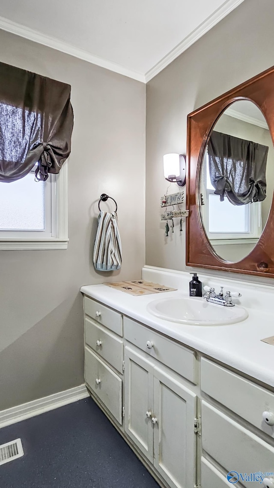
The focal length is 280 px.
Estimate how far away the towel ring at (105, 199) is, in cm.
211.5
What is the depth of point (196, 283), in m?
1.686
